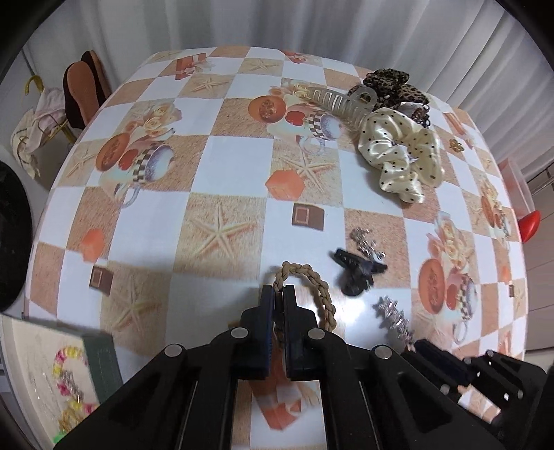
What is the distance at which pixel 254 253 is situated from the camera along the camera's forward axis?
152 millimetres

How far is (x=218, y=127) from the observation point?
0.617ft

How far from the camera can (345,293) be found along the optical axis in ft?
0.49

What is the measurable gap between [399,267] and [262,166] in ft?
0.48

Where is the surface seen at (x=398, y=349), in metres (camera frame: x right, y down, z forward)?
(0.097, 0.093, 0.138)

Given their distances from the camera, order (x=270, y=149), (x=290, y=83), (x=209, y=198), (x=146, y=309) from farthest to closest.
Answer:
(x=290, y=83)
(x=270, y=149)
(x=209, y=198)
(x=146, y=309)

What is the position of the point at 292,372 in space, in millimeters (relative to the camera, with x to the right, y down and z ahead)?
(4, 48, 64)

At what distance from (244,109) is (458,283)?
298 millimetres

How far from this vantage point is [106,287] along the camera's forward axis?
0.412ft

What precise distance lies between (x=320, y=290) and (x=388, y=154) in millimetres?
135

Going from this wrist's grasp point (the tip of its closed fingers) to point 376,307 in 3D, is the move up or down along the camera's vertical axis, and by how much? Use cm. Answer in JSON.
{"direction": "down", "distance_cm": 2.1}

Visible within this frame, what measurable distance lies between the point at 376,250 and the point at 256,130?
0.16 m

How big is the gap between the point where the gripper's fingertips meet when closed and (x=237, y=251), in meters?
0.04

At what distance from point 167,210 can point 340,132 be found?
188 mm

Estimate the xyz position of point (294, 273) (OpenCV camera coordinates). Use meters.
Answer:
(0.011, 0.026, 0.147)

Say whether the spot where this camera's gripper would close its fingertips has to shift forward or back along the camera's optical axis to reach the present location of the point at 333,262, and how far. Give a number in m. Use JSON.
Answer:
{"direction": "forward", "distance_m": 0.026}

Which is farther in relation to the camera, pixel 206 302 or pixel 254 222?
pixel 254 222

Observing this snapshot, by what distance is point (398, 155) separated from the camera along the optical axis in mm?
161

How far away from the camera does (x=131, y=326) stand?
12.1 cm

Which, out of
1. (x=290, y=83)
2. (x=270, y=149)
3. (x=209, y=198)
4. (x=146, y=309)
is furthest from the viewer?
(x=290, y=83)

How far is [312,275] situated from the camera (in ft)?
0.47

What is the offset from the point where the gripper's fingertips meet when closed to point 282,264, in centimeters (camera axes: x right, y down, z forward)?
(0.2, -1.5, 1.4)

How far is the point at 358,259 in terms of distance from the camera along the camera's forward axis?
14.6 centimetres

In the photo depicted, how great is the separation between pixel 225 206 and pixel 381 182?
0.14m

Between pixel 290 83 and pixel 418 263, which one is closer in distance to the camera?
pixel 418 263

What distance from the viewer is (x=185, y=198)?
6.26 inches
